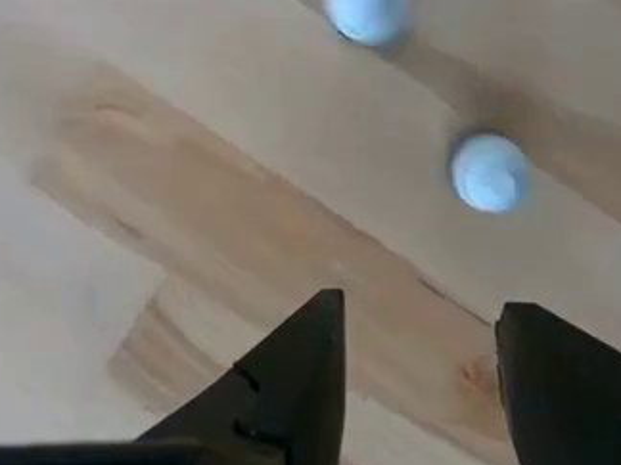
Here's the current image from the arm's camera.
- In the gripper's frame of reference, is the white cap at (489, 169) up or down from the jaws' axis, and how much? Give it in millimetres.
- Up 18 millimeters.
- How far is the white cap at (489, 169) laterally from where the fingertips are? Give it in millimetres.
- Right 15 millimeters.
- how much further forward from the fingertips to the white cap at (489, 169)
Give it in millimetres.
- 35 millimeters.
